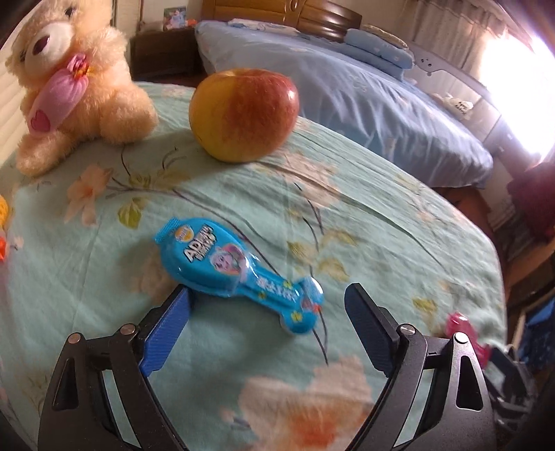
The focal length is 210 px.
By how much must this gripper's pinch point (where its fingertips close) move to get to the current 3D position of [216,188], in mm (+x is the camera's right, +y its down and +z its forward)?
(-38, -65, 28)

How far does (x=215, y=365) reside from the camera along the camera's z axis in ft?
0.31

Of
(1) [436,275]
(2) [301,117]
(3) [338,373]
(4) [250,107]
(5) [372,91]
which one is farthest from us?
(5) [372,91]

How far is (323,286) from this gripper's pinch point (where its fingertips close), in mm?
37

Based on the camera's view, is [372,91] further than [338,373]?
Yes

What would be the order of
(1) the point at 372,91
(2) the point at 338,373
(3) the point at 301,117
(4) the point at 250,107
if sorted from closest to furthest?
(2) the point at 338,373 < (4) the point at 250,107 < (3) the point at 301,117 < (1) the point at 372,91

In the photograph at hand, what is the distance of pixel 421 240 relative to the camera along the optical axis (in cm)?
17.5

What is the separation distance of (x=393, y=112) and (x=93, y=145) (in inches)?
19.16

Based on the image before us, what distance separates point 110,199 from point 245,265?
121 millimetres

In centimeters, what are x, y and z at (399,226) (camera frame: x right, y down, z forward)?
(12.6, -0.2, 17.7)

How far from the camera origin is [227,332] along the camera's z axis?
10.6 centimetres

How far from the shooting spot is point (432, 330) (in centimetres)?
12.3

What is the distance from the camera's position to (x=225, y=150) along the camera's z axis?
0.509ft

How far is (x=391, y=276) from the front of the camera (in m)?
0.14

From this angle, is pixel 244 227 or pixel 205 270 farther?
pixel 244 227

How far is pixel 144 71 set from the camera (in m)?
1.21

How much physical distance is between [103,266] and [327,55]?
0.48 metres

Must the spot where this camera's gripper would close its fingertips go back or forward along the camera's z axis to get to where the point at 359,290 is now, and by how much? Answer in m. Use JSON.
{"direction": "back", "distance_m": 0.031}

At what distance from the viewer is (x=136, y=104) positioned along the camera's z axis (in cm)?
15.0

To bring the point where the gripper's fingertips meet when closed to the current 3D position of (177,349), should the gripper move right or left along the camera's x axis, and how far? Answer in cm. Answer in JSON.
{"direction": "left", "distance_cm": 4.8}

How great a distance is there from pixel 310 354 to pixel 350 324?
0.03 meters

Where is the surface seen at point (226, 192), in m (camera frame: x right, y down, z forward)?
(-0.031, -0.027, 0.158)

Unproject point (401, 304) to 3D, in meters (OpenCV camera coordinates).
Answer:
(0.102, 0.058, 0.133)

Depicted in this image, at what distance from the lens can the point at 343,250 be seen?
150 millimetres

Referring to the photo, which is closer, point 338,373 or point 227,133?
point 338,373

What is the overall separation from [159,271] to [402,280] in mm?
178

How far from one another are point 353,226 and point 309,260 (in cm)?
5.2
